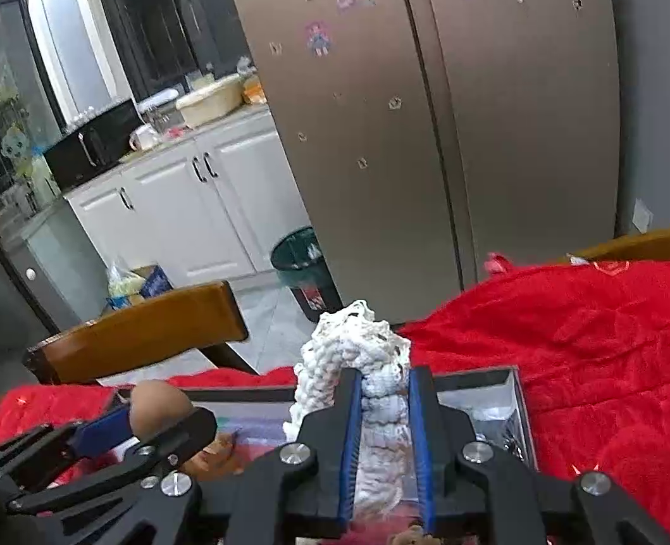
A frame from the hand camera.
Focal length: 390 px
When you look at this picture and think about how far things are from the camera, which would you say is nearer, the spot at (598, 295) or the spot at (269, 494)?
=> the spot at (269, 494)
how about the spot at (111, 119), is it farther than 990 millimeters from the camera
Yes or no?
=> yes
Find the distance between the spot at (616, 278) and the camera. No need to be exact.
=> 231 millimeters
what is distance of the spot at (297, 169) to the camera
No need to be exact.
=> 1015 millimeters
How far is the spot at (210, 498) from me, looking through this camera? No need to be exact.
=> 67 millimeters
